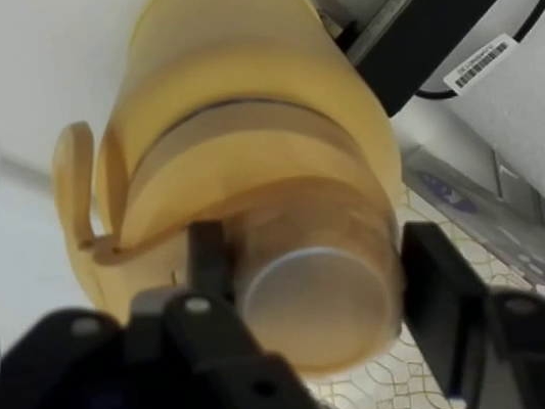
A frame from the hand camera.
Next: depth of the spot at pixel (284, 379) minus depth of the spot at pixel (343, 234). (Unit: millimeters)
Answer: -57
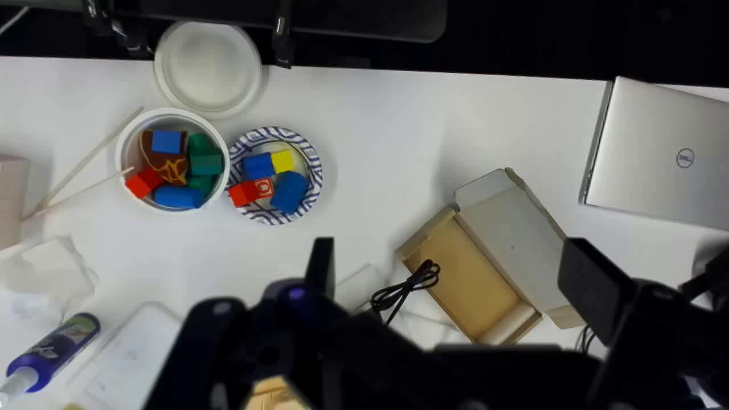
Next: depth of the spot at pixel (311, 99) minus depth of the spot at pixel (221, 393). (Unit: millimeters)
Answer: 588
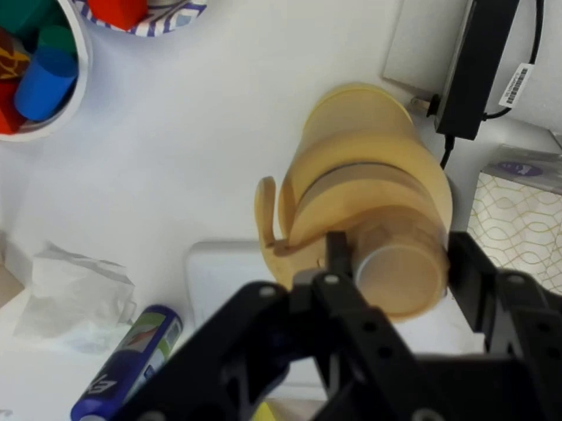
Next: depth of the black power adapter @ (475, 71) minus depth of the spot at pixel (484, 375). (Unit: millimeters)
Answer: 213
